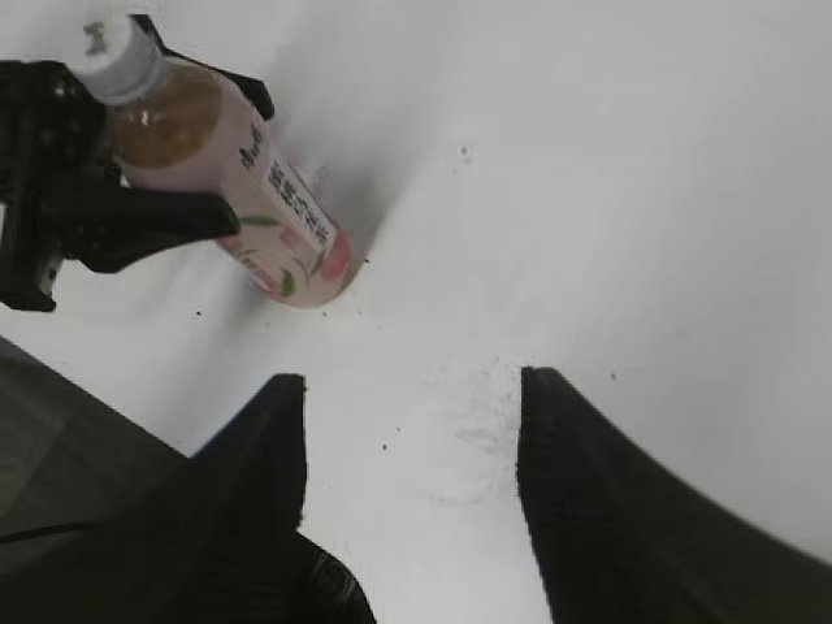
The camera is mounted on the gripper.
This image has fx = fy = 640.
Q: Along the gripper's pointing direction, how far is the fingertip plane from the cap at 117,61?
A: 6.1 inches
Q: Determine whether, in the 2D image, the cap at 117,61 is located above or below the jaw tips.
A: above
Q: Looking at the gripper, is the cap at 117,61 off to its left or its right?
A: left
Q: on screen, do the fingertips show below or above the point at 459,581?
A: above
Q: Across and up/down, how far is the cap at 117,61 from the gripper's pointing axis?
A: 4.2 inches to the left, 2.0 inches up
